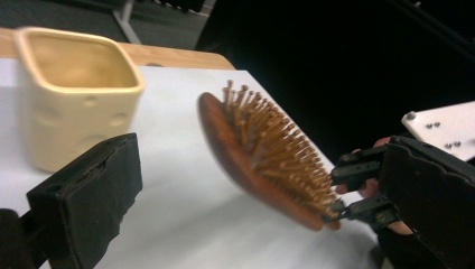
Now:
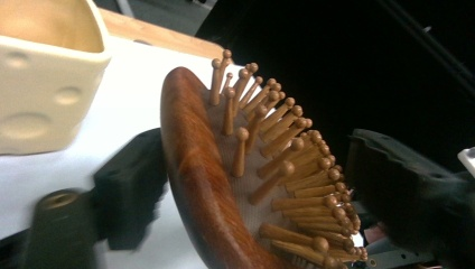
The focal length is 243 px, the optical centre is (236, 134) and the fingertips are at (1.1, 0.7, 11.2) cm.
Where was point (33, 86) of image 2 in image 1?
[97, 117]
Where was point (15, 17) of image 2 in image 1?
[72, 69]
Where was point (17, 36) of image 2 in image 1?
[80, 84]
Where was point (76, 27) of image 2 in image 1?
[112, 68]
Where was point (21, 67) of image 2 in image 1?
[91, 106]
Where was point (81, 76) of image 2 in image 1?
[126, 104]
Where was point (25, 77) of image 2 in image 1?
[93, 112]
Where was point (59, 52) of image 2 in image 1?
[114, 91]
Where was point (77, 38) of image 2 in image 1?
[114, 76]
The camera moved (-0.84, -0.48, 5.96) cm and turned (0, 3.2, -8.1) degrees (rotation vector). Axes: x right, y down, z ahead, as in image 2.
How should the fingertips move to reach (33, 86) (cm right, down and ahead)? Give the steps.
In image 1: (97, 117)
Lens distortion: small
Corrected for the turn = (97, 117) rotated by (0, -3.2, 8.1) degrees = (82, 95)
Shift in x = 82 - 33 = 49 px
Pixels from centre = 82 - 236 = -154 px
Depth = (focal length * move right - pixels from centre * move ahead) / shift = (243 * (-0.84) - (-154) * 5.96) / 49 = (-204.12 - (-917.84)) / 49 = 713.72 / 49 = 14.6 cm
Right of the camera = (x - centre x) * depth / focal length = (33 - 236) * 14.6 / 243 = -12.2 cm
Down from the camera = (y - centre y) * depth / focal length = (86 - 134) * 14.6 / 243 = -2.9 cm
From the fingertips = (right, down, depth) - fingertips = (-12.2, -2.9, 14.6) - (1.1, 0.7, 11.2) = (-13.3, -3.6, 3.4) cm
Between the fingers? no
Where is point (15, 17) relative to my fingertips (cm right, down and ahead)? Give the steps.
In image 1: (72, 69)
Lens distortion: small
Corrected for the turn = (72, 69) rotated by (0, -3.2, 8.1) degrees = (63, 42)
Shift in x = 63 - 15 = 48 px
Pixels from centre = 63 - 236 = -173 px
Depth = (focal length * move right - pixels from centre * move ahead) / shift = (243 * (-0.84) - (-173) * 5.96) / 48 = (-204.12 - (-1031.08)) / 48 = 826.96 / 48 = 17.2 cm
Right of the camera = (x - centre x) * depth / focal length = (15 - 236) * 17.2 / 243 = -15.6 cm
Down from the camera = (y - centre y) * depth / focal length = (17 - 134) * 17.2 / 243 = -8.3 cm
From the fingertips = (right, down, depth) - fingertips = (-15.6, -8.3, 17.2) - (1.1, 0.7, 11.2) = (-16.7, -9.0, 6.0) cm
Between the fingers? no
